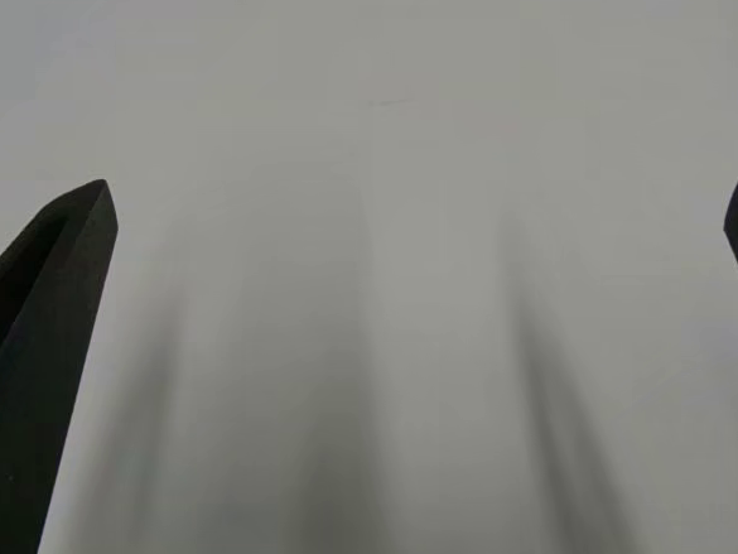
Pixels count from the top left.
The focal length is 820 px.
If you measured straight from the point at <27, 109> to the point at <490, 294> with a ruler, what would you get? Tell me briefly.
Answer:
Just about 8.4 inches.
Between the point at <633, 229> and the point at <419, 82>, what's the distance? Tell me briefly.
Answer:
They're about 4.5 inches apart.
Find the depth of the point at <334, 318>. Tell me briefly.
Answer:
Around 9.6 inches.
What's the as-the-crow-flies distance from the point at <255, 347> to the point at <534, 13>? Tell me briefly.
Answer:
It's about 8.6 inches.
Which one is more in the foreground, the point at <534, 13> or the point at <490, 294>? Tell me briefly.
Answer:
It looks like the point at <490, 294> is nearer.
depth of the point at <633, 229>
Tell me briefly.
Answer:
I'd say 10.3 inches.
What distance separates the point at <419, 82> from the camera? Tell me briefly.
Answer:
Around 13.0 inches.
